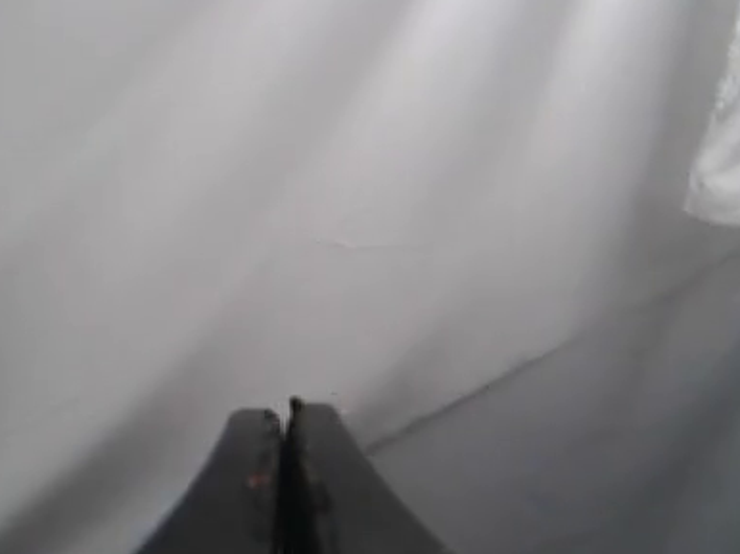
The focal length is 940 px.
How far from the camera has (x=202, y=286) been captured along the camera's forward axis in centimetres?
93.4

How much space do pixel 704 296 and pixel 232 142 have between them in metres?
0.579

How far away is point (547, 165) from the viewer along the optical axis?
1.026 m

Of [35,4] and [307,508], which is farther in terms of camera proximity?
[35,4]

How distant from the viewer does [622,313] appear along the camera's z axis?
110.6cm

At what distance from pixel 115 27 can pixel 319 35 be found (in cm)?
19.5

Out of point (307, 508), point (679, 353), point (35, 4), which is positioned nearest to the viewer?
point (307, 508)

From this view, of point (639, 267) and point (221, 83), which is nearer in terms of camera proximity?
point (221, 83)

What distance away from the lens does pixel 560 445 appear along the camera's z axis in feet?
3.701

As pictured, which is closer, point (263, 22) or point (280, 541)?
point (280, 541)

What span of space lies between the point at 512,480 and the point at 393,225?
0.345 metres

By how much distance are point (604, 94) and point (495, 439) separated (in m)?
0.398

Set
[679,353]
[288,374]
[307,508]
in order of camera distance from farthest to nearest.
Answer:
[679,353] > [288,374] > [307,508]

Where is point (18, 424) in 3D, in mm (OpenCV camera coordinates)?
(-346, 146, 907)

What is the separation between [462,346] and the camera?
3.458ft

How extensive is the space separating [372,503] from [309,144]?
86.2 cm

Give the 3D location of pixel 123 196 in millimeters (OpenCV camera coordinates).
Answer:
(-236, -77, 886)

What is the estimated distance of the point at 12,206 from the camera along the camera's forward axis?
855mm

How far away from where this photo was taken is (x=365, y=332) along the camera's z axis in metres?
1.010

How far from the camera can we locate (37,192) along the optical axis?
85.9cm

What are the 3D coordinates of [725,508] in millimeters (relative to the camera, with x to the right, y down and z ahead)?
(432, 284, 1224)

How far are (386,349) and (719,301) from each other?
40.2 cm

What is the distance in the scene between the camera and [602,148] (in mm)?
1040
